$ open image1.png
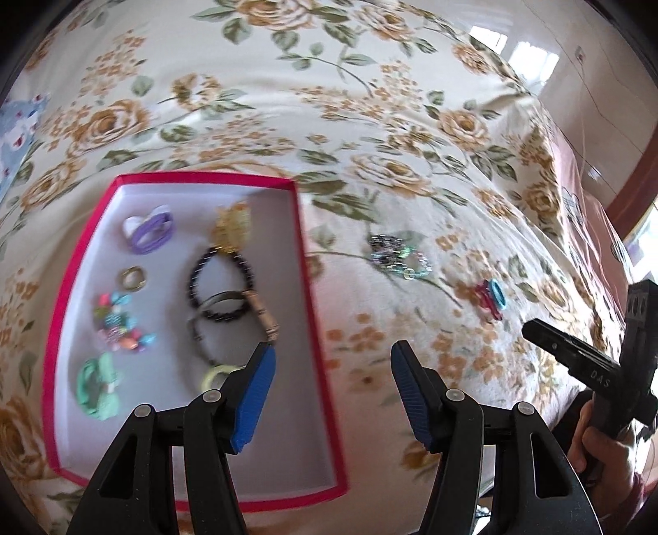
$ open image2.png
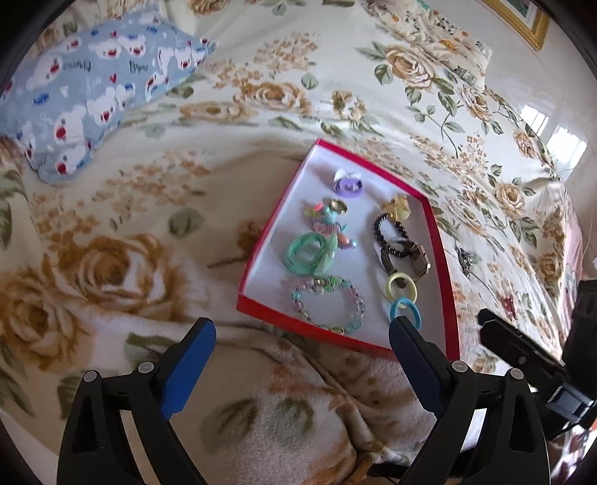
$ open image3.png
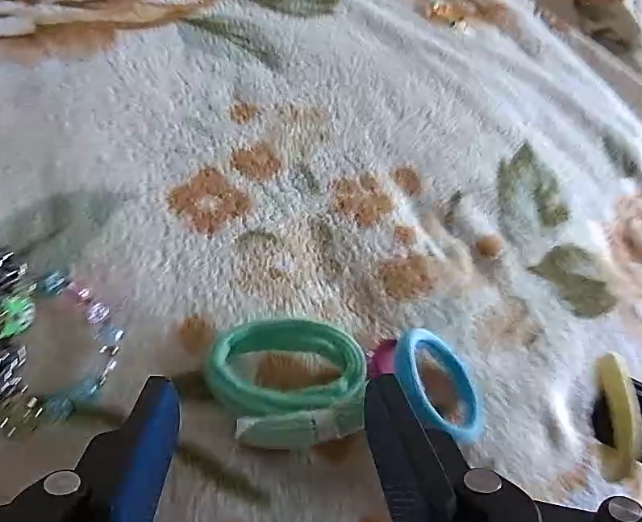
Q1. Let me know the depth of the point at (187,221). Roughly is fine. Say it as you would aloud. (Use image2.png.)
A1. twenty-four centimetres

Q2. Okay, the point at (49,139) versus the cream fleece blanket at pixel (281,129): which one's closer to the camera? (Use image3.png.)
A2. the point at (49,139)

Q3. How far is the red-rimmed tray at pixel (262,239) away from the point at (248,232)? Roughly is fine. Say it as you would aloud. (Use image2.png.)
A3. five centimetres

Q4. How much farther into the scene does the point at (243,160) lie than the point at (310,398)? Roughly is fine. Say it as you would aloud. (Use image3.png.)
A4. five centimetres

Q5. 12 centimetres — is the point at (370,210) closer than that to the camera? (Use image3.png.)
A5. no

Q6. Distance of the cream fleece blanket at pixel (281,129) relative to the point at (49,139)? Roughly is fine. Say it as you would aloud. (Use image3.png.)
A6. nine centimetres

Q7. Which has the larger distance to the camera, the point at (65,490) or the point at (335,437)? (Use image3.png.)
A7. the point at (335,437)

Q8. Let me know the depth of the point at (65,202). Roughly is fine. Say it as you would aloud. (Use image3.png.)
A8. fifteen centimetres

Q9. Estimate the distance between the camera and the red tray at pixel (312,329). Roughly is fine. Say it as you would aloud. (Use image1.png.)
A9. twenty centimetres

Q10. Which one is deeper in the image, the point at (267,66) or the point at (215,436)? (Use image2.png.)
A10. the point at (267,66)

